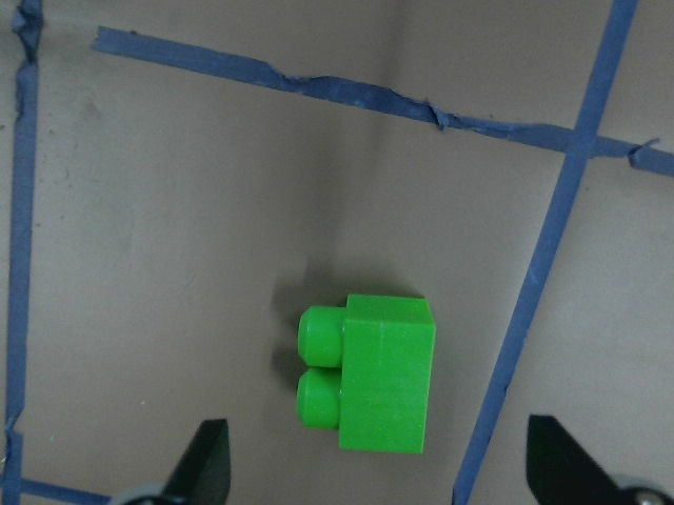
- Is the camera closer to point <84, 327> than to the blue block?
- I can't spot any blue block.
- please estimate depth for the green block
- 20.4 centimeters.
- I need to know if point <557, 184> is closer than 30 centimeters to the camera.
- Yes.
